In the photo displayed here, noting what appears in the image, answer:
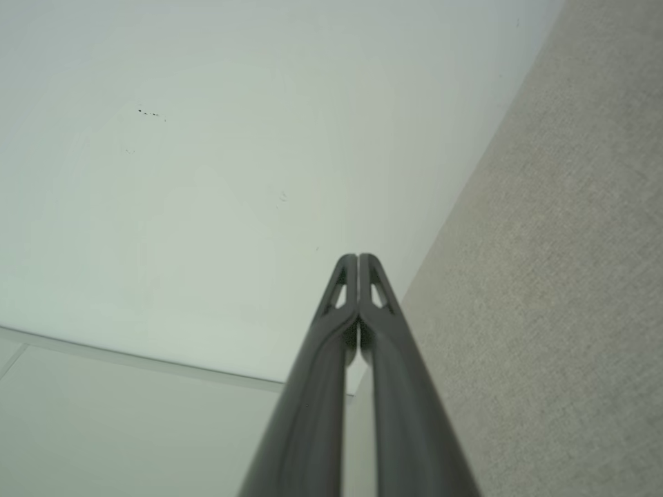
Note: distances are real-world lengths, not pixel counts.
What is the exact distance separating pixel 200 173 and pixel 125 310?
0.488 m

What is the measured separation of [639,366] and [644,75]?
0.545 ft

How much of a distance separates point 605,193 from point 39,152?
0.882 metres

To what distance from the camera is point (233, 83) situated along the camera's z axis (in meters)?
0.550

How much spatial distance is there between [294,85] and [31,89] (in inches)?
18.48

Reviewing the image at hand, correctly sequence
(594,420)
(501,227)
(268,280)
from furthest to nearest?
(268,280)
(501,227)
(594,420)

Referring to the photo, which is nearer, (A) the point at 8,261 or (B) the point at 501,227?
(B) the point at 501,227

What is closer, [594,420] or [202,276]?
[594,420]

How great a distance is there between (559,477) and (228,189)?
63.6 cm

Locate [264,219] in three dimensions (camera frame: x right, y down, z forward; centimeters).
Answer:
(-13.6, -6.1, 69.7)

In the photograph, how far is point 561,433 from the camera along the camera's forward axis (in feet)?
0.591

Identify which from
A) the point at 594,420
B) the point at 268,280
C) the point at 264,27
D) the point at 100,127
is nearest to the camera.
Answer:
the point at 594,420

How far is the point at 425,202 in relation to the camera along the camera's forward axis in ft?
2.064

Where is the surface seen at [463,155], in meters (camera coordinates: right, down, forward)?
(0.229, -0.162, 0.568)

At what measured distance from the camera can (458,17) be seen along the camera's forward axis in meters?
0.456

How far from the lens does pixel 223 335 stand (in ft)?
3.044

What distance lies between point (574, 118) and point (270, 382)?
39.79 inches

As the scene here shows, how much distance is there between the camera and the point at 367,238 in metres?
0.693

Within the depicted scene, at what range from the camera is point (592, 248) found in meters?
0.188

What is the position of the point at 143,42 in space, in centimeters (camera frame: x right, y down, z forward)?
(-29.2, -32.2, 53.1)

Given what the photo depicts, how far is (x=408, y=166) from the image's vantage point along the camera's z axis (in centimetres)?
59.3

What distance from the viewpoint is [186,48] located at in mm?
529

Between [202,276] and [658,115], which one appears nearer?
[658,115]
